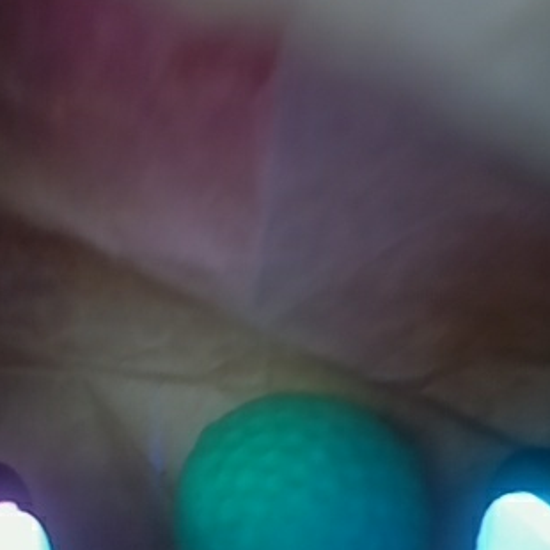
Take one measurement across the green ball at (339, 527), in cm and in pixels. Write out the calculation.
Actual size ~ 3.6 cm
Endpoints: (176, 527), (430, 527)
Apparent size = 430 - 176 = 254 px
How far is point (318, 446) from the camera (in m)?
0.08
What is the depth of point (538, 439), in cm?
10.4
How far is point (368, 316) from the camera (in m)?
0.08
